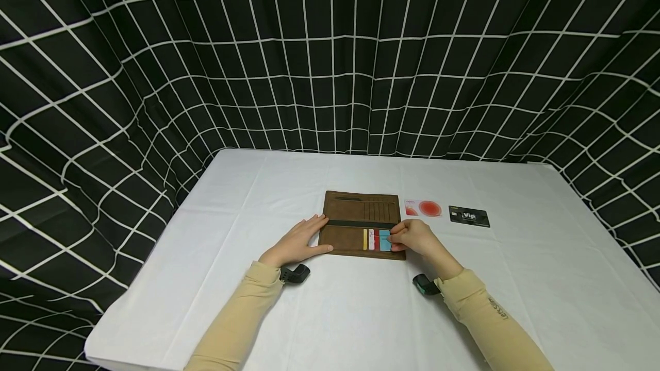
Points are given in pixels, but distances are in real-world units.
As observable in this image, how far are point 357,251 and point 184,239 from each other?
38.7 cm

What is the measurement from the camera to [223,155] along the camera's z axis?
2.491 feet

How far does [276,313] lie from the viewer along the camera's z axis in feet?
1.455

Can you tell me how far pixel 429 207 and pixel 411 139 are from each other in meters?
0.224

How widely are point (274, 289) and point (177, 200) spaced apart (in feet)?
1.379

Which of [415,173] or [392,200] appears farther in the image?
[415,173]

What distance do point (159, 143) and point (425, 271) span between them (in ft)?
2.239

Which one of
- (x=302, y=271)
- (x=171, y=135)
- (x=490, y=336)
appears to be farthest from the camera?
(x=171, y=135)

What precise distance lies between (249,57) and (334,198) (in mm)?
410

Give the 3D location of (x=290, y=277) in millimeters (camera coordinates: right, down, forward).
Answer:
(-63, 190, 456)

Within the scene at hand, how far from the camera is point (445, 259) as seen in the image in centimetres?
40.5

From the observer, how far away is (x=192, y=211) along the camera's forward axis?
24.04 inches

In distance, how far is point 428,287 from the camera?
435 millimetres

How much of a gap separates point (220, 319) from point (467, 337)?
405 millimetres

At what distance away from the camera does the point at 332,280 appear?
480 millimetres

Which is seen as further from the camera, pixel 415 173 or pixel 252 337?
pixel 415 173

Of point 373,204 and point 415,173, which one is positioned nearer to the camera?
point 373,204

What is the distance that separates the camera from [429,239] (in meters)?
0.437

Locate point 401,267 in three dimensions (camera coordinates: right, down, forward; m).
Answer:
(0.157, 0.187, 0.499)

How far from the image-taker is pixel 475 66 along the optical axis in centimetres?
52.1

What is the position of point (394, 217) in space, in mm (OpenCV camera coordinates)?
(163, 81, 567)

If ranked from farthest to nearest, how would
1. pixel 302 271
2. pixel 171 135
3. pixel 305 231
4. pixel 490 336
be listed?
pixel 171 135 > pixel 305 231 > pixel 302 271 > pixel 490 336

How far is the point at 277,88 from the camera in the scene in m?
0.613
